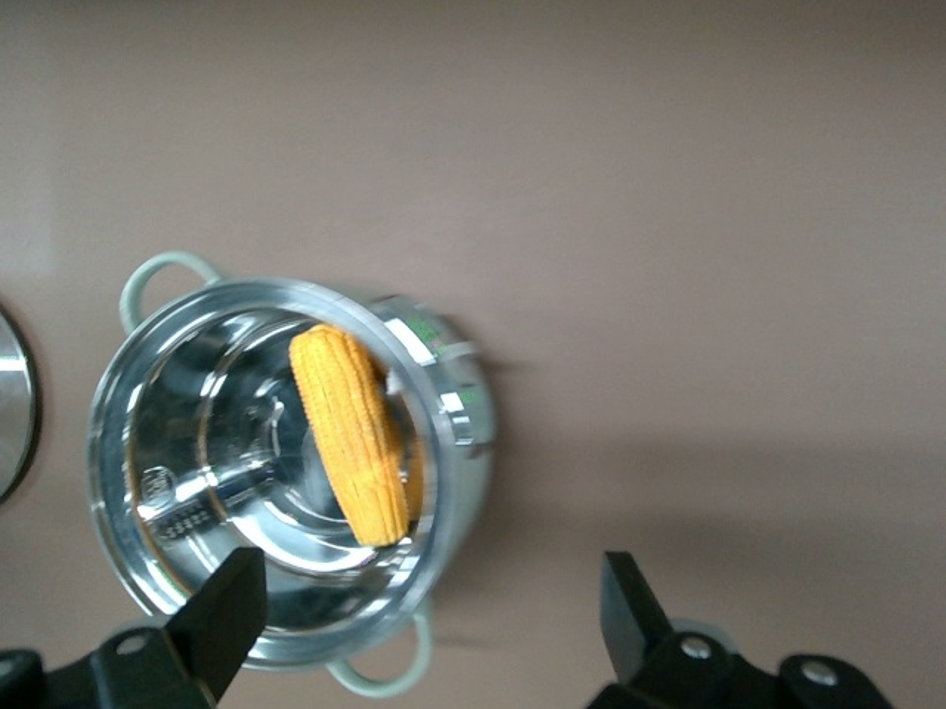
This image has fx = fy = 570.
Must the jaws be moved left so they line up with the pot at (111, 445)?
yes
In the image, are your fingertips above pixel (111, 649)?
yes
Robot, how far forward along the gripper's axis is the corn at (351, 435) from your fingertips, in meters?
roughly 0.201m
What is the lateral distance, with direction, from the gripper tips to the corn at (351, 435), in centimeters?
6.7cm to the left
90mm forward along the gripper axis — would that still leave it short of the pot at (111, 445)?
yes
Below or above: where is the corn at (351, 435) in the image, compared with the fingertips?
above
